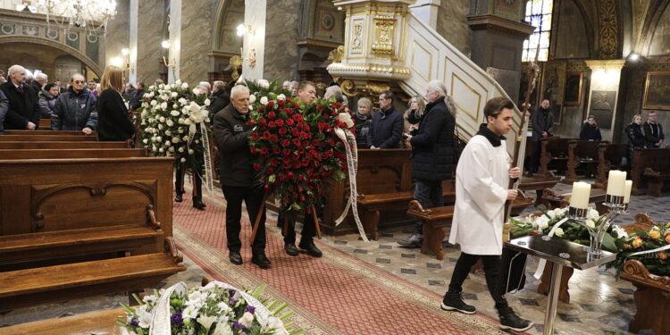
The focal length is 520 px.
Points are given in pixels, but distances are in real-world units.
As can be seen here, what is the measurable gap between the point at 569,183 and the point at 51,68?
23.1m

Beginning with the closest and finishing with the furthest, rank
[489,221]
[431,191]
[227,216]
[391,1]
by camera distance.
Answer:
[489,221] < [227,216] < [431,191] < [391,1]

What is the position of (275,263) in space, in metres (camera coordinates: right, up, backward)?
(-0.55, -0.89, -4.80)

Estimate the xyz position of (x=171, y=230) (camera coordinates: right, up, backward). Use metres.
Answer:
(-1.33, -0.51, -4.18)

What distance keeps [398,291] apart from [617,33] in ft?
47.2

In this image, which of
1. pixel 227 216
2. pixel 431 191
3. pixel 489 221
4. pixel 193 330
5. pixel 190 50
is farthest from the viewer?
pixel 190 50

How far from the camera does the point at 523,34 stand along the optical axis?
10.2 m

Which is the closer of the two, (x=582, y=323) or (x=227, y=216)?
(x=582, y=323)

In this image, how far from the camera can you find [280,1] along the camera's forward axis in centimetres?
1236

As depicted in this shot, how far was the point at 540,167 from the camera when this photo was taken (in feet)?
37.4

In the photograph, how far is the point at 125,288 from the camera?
342 cm

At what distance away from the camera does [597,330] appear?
373 cm

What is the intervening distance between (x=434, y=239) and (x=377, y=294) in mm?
1313

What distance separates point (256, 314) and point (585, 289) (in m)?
3.97

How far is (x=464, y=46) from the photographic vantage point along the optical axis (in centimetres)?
962

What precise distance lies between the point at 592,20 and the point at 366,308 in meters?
15.5

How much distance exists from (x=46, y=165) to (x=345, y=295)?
2367 mm

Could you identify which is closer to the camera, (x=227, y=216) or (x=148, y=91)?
(x=227, y=216)

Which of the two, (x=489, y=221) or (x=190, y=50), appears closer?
(x=489, y=221)

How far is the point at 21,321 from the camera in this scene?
3.47 m

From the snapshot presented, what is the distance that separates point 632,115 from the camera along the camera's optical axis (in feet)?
49.8

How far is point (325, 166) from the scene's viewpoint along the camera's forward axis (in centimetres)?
459

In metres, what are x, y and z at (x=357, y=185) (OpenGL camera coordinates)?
(0.27, -0.21, -6.03)
